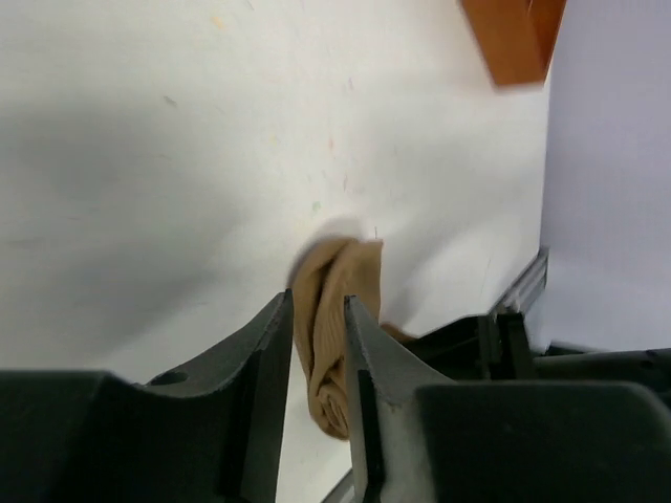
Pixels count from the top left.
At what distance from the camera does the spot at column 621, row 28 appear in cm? Roughly 55.2 cm from the viewpoint.
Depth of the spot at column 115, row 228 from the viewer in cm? Looks like 16.0 cm.
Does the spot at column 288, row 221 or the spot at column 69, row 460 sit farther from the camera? The spot at column 288, row 221.
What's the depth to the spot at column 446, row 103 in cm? Approximately 35.4 cm.
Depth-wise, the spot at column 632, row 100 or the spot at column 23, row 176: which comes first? The spot at column 23, row 176 is the nearer one.
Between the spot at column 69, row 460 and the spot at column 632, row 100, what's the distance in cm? That's roughly 73.1 cm.
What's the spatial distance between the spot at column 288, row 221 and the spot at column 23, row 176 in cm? Close to 12.4 cm.
